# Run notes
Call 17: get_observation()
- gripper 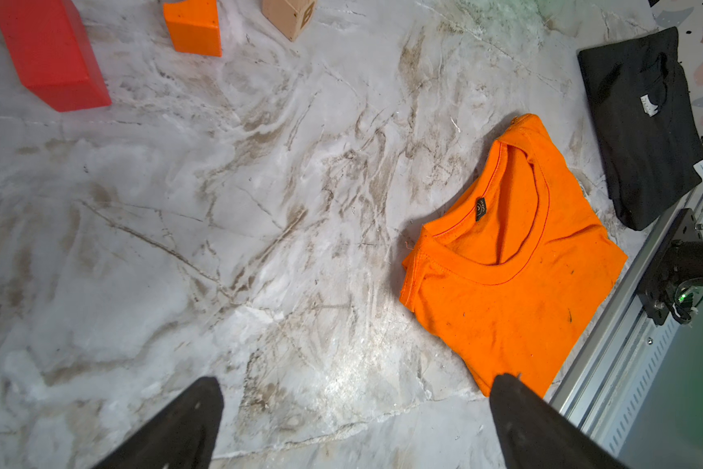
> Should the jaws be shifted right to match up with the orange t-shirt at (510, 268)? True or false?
true
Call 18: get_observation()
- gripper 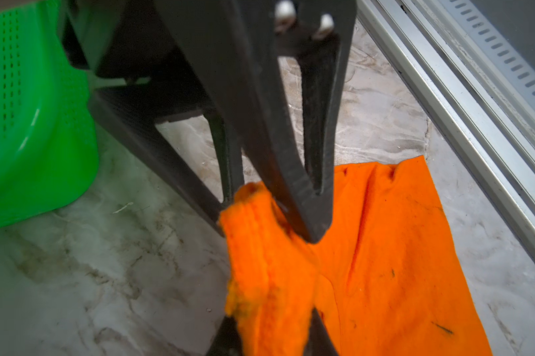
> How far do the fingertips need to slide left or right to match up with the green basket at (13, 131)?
14.0cm to the left
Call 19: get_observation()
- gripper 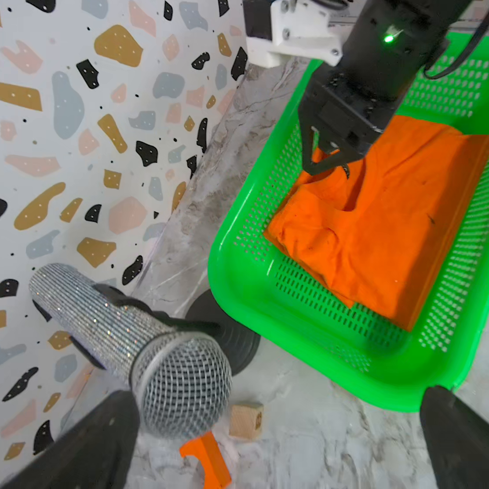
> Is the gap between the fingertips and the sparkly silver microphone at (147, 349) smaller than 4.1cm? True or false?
false
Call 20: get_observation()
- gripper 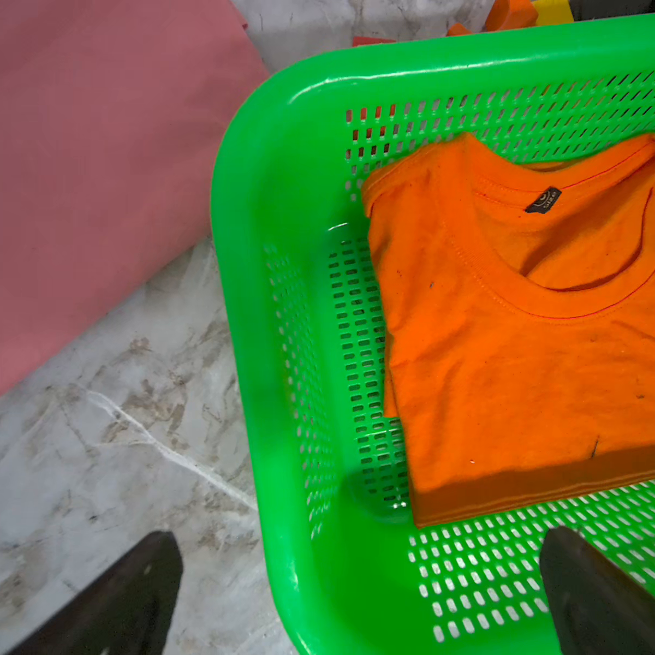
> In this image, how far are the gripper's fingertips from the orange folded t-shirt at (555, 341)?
18.9cm
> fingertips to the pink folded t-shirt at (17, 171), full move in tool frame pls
22.0cm to the left / 7.2cm up / 18.9cm forward
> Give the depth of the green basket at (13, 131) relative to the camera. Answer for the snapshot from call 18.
11.9cm
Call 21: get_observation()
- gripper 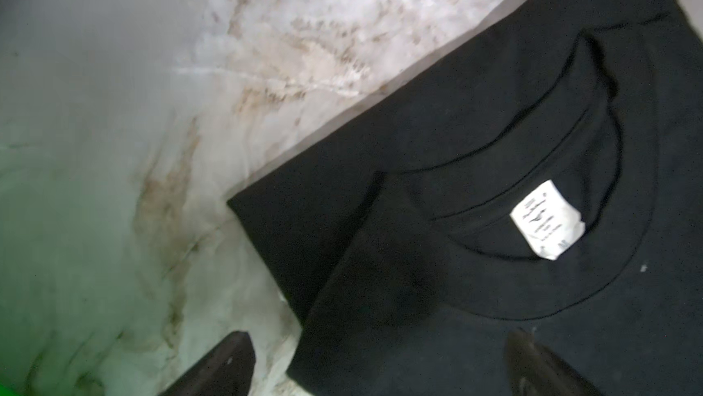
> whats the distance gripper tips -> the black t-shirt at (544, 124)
12.5cm
